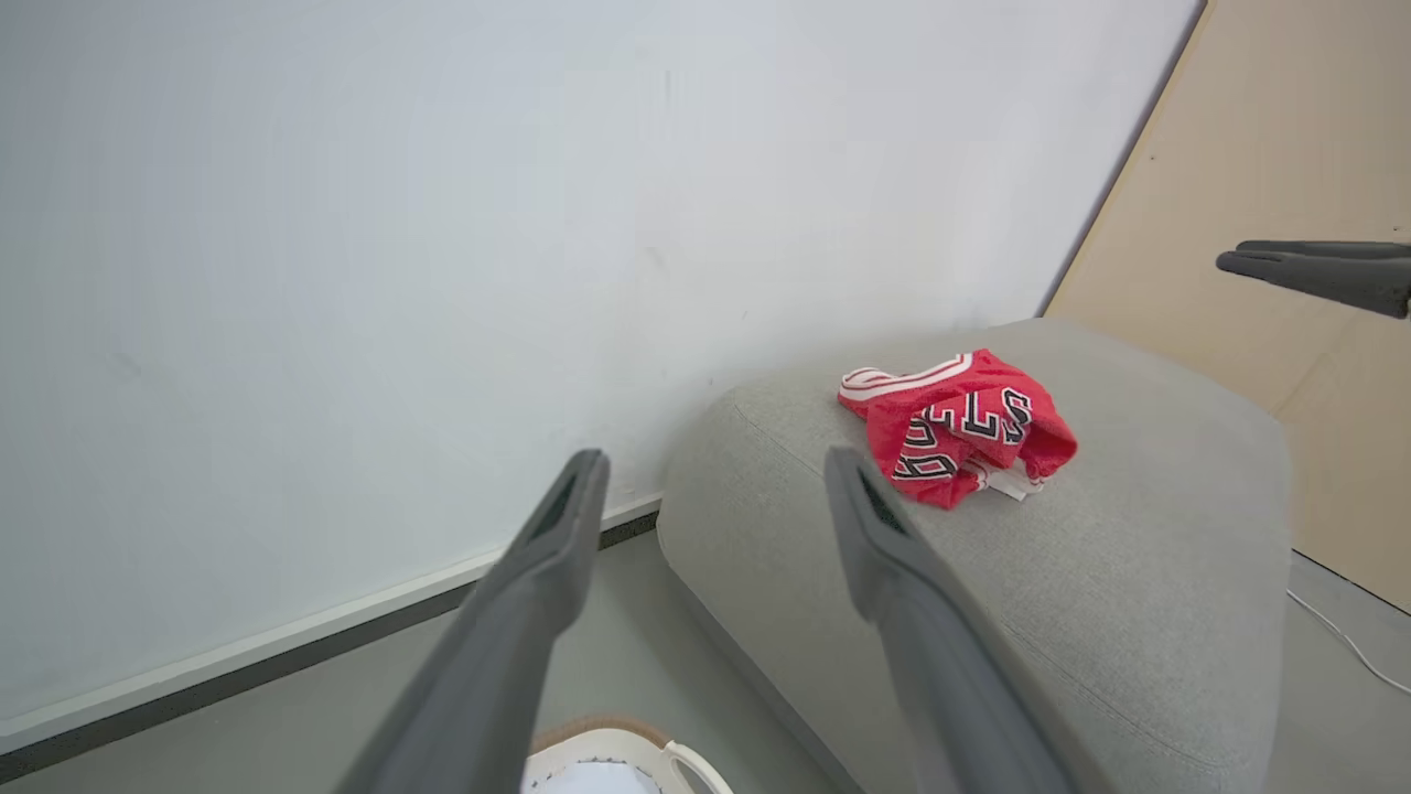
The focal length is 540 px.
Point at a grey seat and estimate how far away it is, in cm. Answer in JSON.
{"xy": [1124, 569], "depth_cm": 42.3}
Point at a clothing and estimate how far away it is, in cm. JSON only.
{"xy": [967, 426], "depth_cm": 41.4}
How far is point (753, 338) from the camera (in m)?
0.763
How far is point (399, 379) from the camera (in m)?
0.469
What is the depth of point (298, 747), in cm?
48.7
